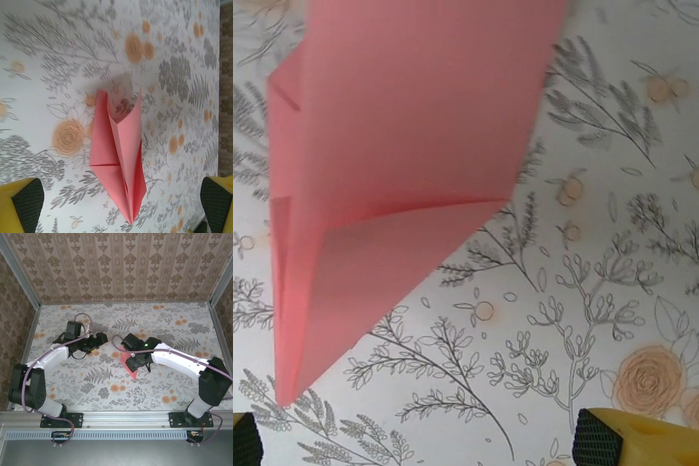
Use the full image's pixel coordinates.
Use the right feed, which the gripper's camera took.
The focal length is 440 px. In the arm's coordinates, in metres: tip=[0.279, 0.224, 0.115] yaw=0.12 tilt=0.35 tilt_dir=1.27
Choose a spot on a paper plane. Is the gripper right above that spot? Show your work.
Paper plane: pixel (389, 144)
Spot straight below the gripper: (382, 321)
Offset right in the picture ≈ 0.003 m
Offset up in the picture ≈ 0.073 m
Picture right, in the arm's axes = (cos(yaw), sin(yaw)) = (cos(0.12), sin(0.12)) = (0.993, 0.120)
Picture up, in the arm's axes = (-sin(yaw), cos(yaw)) = (-0.120, 0.993)
Move = offset right · picture right + offset up · picture up = 0.003 · (0.993, 0.120) + 0.073 · (-0.120, 0.993) = (-0.006, 0.073) m
Goal = tip + move = (0.279, 0.224) + (-0.006, 0.073) = (0.273, 0.297) m
Length of the move = √((-0.006)² + 0.073²) = 0.073 m
Lined up (within 0.02 m)? 0.073 ≥ 0.02, so no
